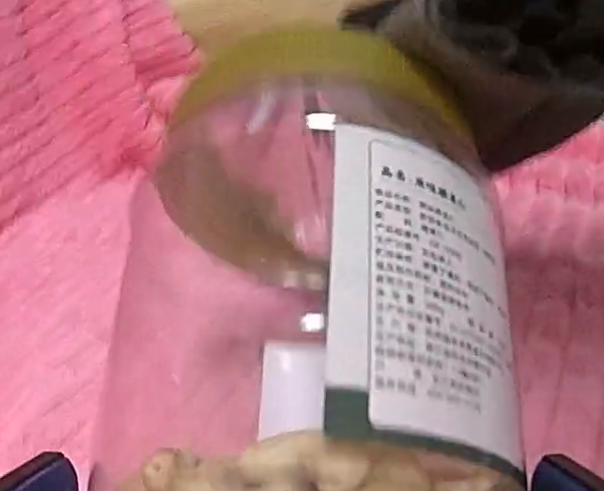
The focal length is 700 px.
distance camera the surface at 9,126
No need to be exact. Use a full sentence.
Measured from the camera, the surface at 9,126 is 20 in away.
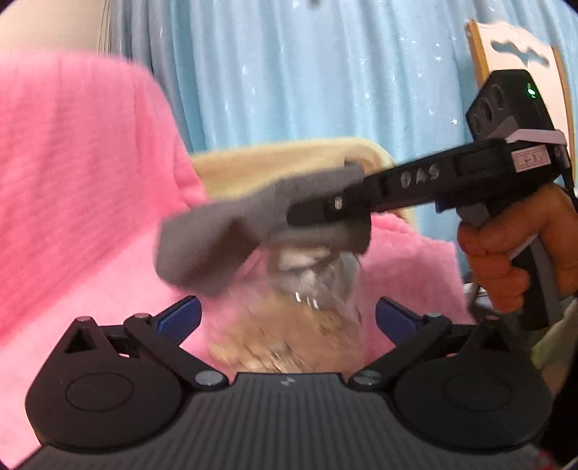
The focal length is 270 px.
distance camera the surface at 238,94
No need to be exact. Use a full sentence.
Measured from the camera, the surface at 238,94 is 28 in away.
